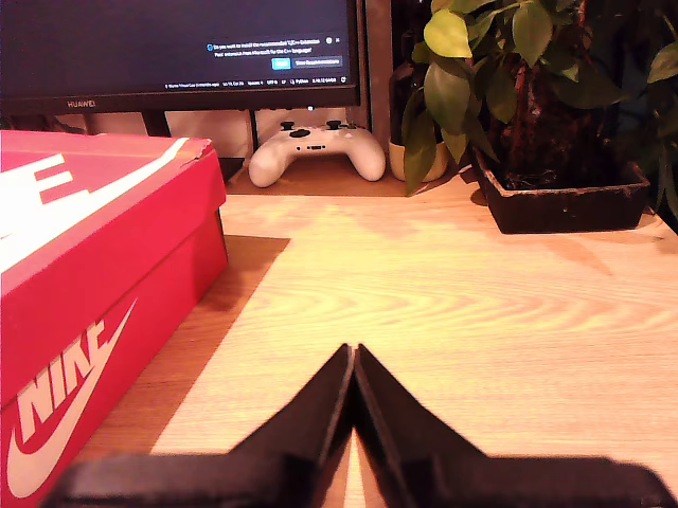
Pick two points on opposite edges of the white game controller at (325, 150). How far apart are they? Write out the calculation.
True size ~ 14.8 cm
Edge pixels: (252, 155), (380, 148)
Size in the image = sqrt((380 - 252)**2 + (155 - 148)**2) = 128 px
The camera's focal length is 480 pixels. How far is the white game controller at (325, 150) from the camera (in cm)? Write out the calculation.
Distance from the camera = focal length * true size / size in the image = 480 * 14.8 / 128 = 55.5 cm
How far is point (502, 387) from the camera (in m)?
0.28
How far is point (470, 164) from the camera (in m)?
0.56
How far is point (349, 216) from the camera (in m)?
0.48
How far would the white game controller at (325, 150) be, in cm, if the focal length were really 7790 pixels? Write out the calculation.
Distance from the camera = focal length * true size / size in the image = 7790 * 14.8 / 128 = 900.7 cm
